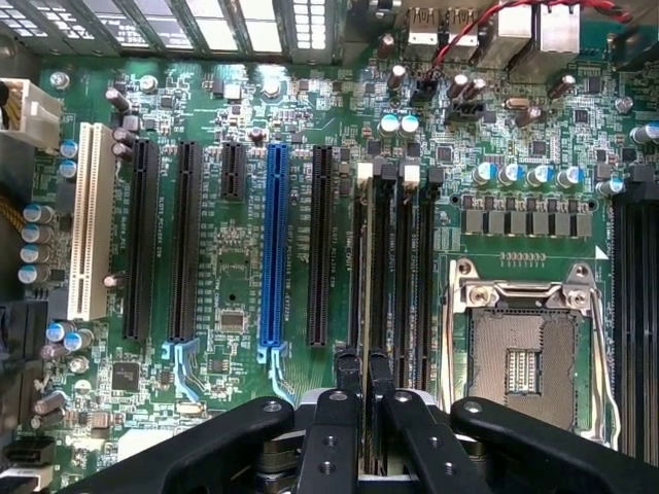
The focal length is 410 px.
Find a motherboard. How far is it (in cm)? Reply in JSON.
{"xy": [242, 283], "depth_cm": 18.8}
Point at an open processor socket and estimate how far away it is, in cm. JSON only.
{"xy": [524, 364], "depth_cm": 18.6}
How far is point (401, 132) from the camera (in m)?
0.188
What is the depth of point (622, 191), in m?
0.187
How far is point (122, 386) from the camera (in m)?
0.183
